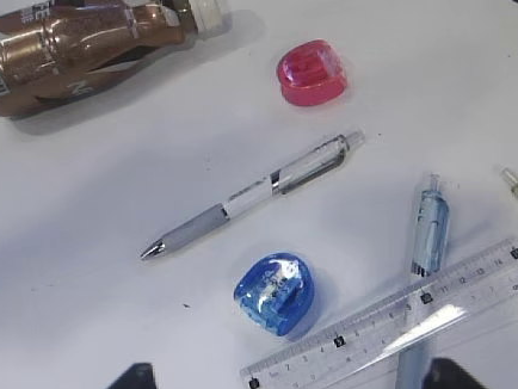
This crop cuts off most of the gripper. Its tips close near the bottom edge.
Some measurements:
how far away is the blue pen near (433, 208) from the camera in this shot
Answer in m. Roughly is fine.
0.32
from the fingertips, is the pink sharpener near (310, 73) under 0.4 metres away
Yes
Sideways move to line up with the silver pen near (327, 156), please. Answer in m. Roughly is fine.
0.03 right
Along the tool's pointing axis, how far past the tip is the silver pen near (327, 156) (m)? Roughly is fine.
0.24
Which way is the blue pen near (433, 208) from the fingertips, left or right, and how far (m)? Roughly is fine.
0.09 right
